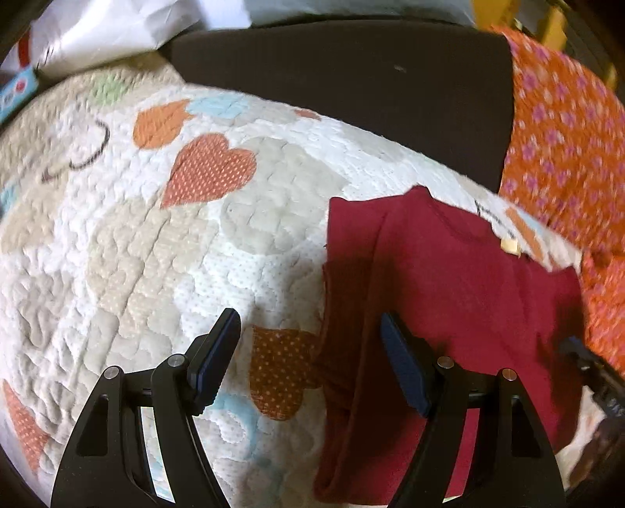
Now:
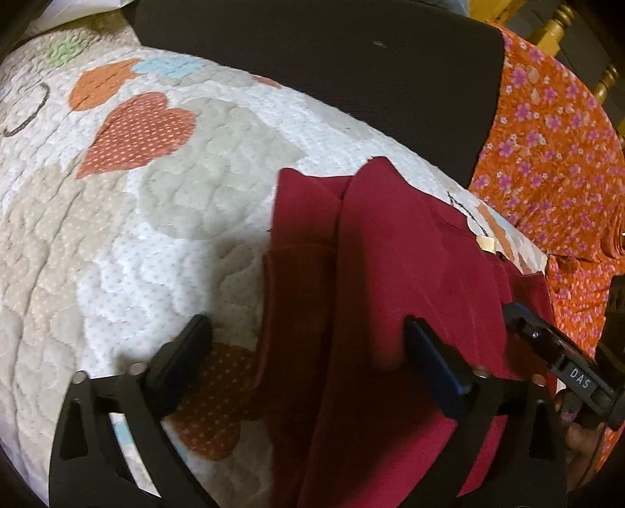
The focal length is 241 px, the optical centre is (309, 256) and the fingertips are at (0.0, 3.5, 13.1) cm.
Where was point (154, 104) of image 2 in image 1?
[217, 144]
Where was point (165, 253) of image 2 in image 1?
[247, 264]
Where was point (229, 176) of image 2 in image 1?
[290, 205]
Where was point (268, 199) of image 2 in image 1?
[323, 221]
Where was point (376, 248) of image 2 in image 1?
[406, 258]
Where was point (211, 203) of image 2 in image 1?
[279, 226]
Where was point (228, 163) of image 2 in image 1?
[289, 194]
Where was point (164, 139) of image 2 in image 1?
[233, 176]
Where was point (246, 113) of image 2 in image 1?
[296, 149]
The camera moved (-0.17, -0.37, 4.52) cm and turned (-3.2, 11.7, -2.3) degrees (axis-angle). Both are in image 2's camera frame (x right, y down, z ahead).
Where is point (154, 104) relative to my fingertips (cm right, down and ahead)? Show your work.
Match in image 1: (217, 144)
Lens distortion: too large to triangulate
Depth by eye ≈ 13.9 cm
Right of the camera ≈ -12.9 cm
Down from the camera ≈ -12.7 cm
From the fingertips = (right, down, depth) − fingertips = (-12.9, -12.7, 13.9) − (0.0, 3.5, 13.1) = (-12.9, -16.2, 0.8) cm
Between the fingers? no
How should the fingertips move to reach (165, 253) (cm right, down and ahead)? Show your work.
Match in image 1: (247, 264)
Lens distortion: too large to triangulate
Depth by eye ≈ 11.1 cm
Right of the camera ≈ -7.6 cm
Down from the camera ≈ -0.2 cm
From the fingertips = (right, down, depth) − fingertips = (-7.6, -0.2, 11.1) − (0.0, 3.5, 13.1) = (-7.6, -3.7, -2.0) cm
Between the fingers? no
